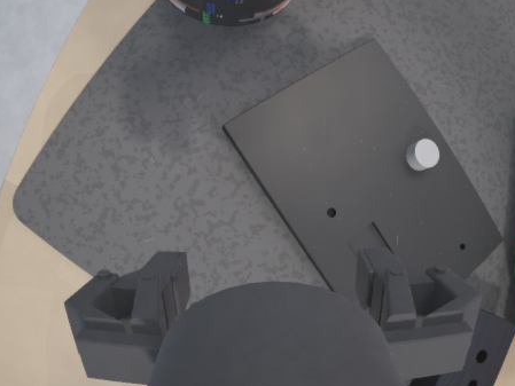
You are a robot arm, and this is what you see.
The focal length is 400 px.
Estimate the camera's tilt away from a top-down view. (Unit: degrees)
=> 10
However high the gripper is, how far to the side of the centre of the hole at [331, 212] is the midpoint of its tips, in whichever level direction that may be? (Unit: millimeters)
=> 51
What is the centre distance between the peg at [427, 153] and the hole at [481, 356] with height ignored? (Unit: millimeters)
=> 130
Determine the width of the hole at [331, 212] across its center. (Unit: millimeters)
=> 6
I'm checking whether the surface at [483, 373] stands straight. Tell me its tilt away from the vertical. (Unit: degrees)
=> 90
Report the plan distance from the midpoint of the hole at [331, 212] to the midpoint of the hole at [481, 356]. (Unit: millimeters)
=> 130
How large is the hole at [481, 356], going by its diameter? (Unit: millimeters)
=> 9
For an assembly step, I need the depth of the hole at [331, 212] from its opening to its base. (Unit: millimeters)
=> 6
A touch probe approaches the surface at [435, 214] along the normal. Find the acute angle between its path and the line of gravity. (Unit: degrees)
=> 0
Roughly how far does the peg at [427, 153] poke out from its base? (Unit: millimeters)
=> 11
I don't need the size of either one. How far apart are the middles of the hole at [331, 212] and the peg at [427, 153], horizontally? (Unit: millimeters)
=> 66
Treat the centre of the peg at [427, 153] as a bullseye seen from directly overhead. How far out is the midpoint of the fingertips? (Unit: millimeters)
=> 117
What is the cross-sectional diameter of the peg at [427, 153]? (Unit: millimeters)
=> 17
